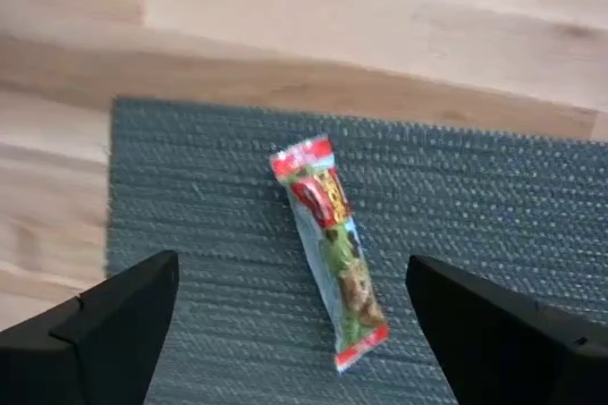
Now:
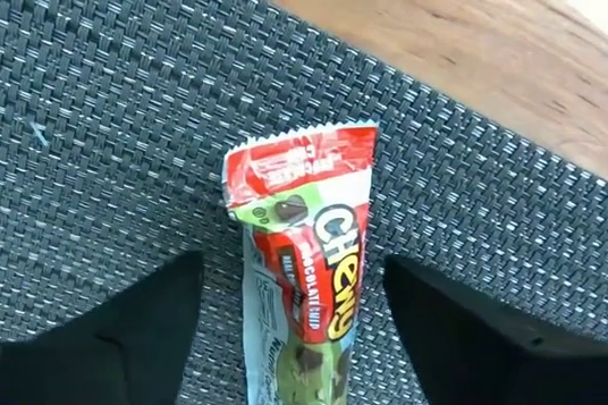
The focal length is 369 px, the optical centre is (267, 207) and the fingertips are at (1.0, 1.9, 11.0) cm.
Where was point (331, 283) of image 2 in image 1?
[328, 199]
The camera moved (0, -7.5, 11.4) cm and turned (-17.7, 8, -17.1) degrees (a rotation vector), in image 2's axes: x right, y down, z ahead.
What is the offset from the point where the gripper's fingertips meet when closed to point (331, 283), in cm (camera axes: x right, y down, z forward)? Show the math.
Same point in image 1: (328, 199)
Lens distortion: small
Corrected for the turn = (328, 199) rotated by (17.7, -8, 17.1) degrees = (295, 95)
Disparity in y = 95 − 283 = -188 px
Pixels from centre = 95 − 207 = -112 px
Depth = (focal length × move down − pixels from centre × move ahead) ÷ disparity = (369 × (-7.5) − (-112) × 11.4) ÷ (-188) = (-2767.5 − (-1276.8)) ÷ (-188) = -1490.7 ÷ (-188) = 7.9 cm
Right of the camera = (x − centre x) × depth ÷ focal length = (331 − 267) × 7.9 ÷ 369 = 1.4 cm
Down from the camera = (y − centre y) × depth ÷ focal length = (283 − 207) × 7.9 ÷ 369 = 1.6 cm
From the fingertips = (right, down, depth) − fingertips = (1.4, 1.6, 7.9) − (1.0, 1.9, 11.0) = (0.4, -0.3, -3.1) cm
Between the fingers? maybe
